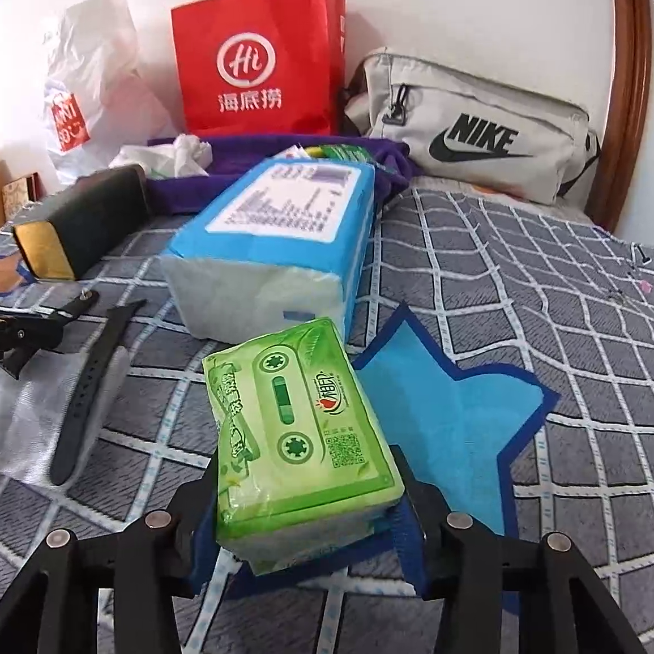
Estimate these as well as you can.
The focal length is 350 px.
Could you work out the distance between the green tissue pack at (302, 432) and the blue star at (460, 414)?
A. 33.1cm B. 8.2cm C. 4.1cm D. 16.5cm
B.
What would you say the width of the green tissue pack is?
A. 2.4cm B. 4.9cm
B.
